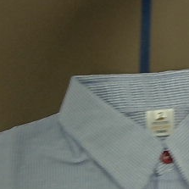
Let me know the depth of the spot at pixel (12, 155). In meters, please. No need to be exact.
0.39 meters

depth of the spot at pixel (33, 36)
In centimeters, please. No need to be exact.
42 centimeters

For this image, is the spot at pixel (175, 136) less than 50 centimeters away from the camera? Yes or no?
Yes

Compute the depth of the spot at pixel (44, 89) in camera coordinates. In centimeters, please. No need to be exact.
40 centimeters

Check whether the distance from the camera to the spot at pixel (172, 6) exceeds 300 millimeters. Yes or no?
Yes

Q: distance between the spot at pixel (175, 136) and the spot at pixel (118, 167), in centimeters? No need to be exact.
6 centimeters

